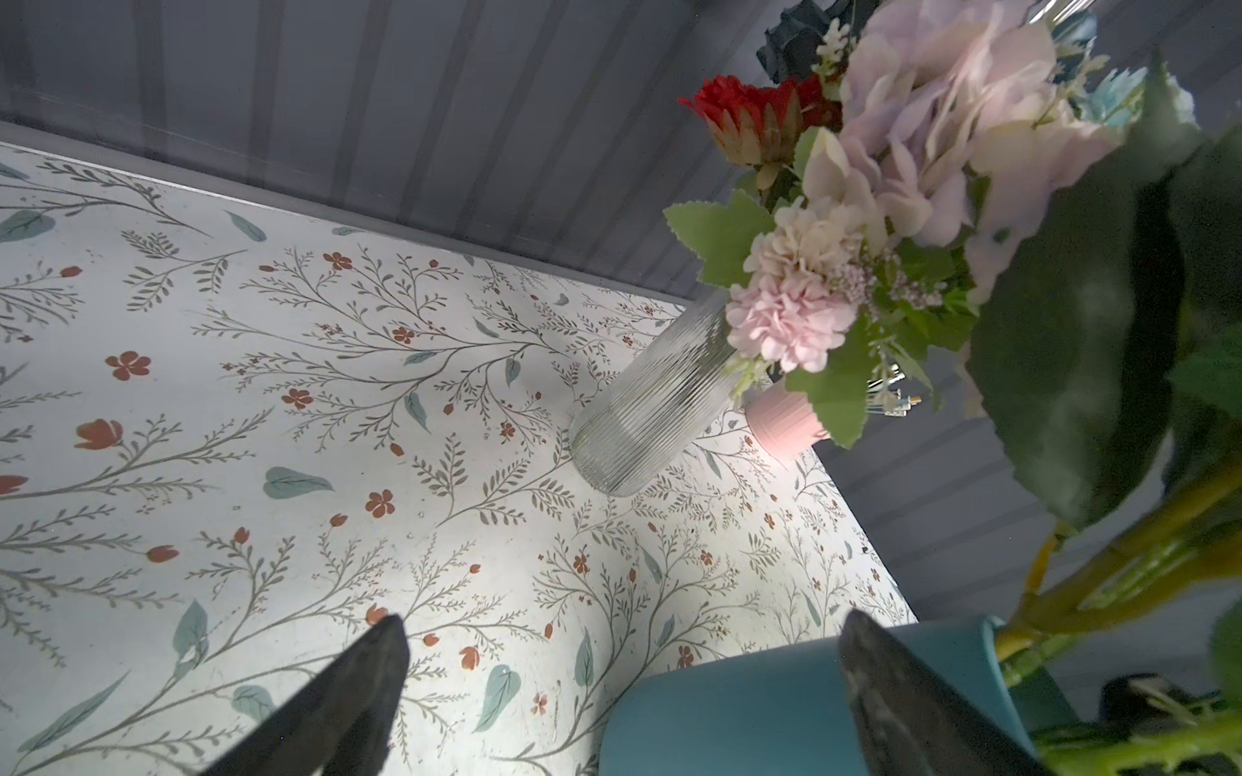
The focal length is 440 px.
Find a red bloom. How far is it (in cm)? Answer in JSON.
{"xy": [757, 119], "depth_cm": 21.0}
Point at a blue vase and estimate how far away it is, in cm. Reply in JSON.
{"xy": [748, 715], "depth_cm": 19.8}
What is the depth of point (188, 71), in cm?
28.8
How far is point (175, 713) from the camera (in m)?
0.17
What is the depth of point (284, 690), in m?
0.20
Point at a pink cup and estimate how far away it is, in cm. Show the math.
Position in the image: (786, 429)
Endpoints: (763, 393), (803, 450)
Apparent span = sqrt((803 - 763)^2 + (450 - 393)^2) = 70 px
Actual span ≈ 8.6 cm
Distance = focal length * actual span / apparent span = 440 * 8.6 / 70 = 54.1 cm
